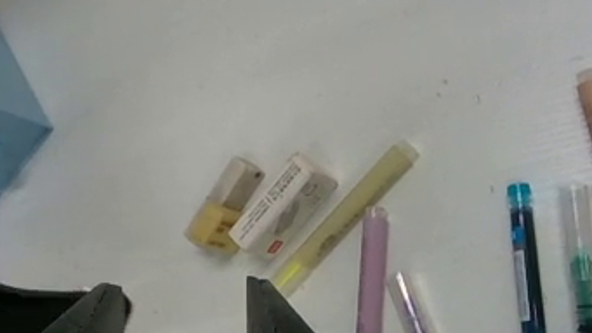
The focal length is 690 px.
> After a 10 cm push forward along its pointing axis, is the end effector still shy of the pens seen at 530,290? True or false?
False
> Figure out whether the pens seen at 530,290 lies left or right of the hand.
right
